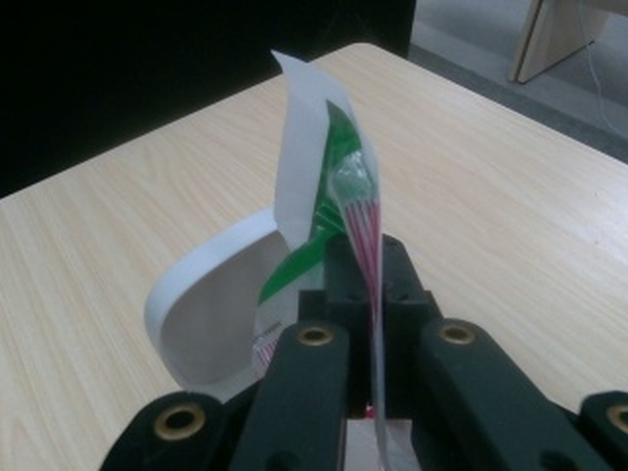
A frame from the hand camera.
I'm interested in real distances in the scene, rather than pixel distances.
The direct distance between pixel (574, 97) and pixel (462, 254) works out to 1.497 metres.
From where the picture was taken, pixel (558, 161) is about 0.407 metres away.
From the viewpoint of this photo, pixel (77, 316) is 0.326 metres away.
